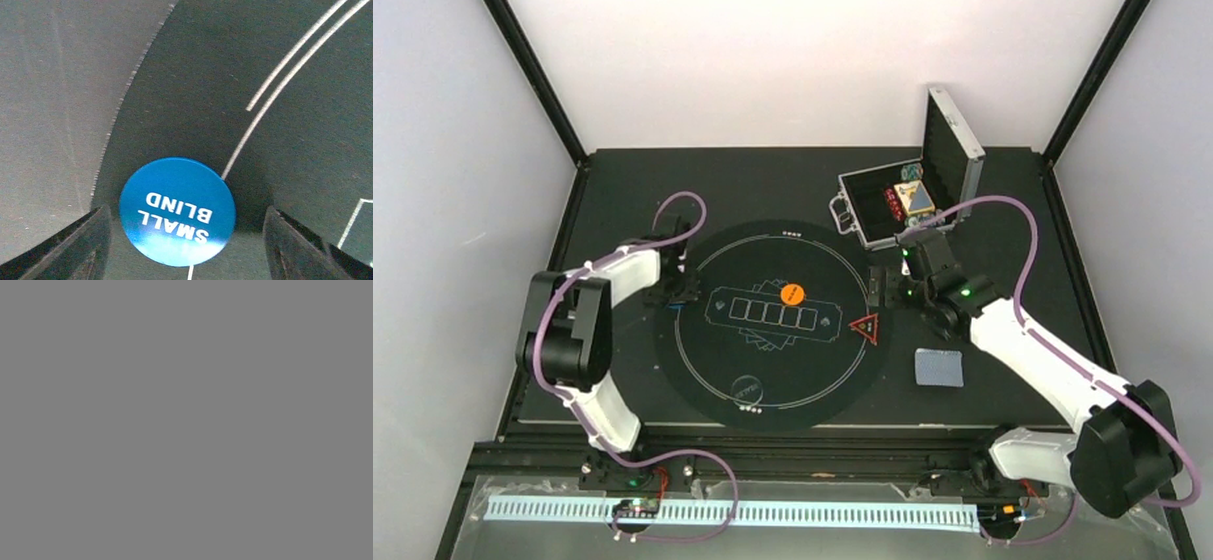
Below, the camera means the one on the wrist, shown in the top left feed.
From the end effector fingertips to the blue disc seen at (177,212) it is 0.6 centimetres.
